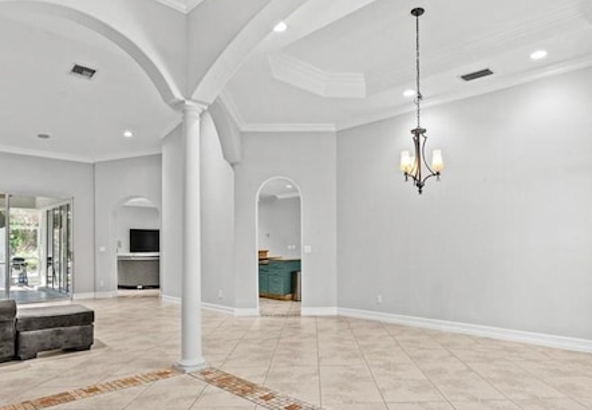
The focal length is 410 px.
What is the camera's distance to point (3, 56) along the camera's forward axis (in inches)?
215

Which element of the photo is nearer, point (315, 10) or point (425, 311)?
point (315, 10)

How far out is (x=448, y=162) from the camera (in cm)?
588

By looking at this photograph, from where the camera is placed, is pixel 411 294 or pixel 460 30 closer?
pixel 460 30

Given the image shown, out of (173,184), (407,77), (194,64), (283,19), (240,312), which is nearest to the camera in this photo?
(283,19)

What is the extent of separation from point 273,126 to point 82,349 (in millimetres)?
4425

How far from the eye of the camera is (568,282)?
459 centimetres

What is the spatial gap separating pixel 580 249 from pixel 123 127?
790cm

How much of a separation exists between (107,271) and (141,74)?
605cm

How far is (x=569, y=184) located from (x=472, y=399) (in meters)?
3.05

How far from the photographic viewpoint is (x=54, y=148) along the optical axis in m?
9.71

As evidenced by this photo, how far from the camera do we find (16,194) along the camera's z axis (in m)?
9.60

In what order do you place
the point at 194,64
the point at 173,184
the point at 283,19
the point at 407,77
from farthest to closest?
the point at 173,184 > the point at 407,77 > the point at 194,64 > the point at 283,19

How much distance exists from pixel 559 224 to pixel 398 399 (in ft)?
10.3

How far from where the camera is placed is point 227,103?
660cm

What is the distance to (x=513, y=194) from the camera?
5177 millimetres

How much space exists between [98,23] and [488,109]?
4601 millimetres

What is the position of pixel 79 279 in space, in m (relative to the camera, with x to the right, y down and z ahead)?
(-5.00, 1.77, 10.05)

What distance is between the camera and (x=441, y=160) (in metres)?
5.39

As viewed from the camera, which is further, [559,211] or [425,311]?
[425,311]

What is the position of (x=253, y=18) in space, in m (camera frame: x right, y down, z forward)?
(-0.33, -1.52, 3.59)

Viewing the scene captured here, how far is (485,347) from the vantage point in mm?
4698

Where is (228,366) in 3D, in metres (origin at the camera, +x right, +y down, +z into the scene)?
(-0.69, 1.68, 4.24)
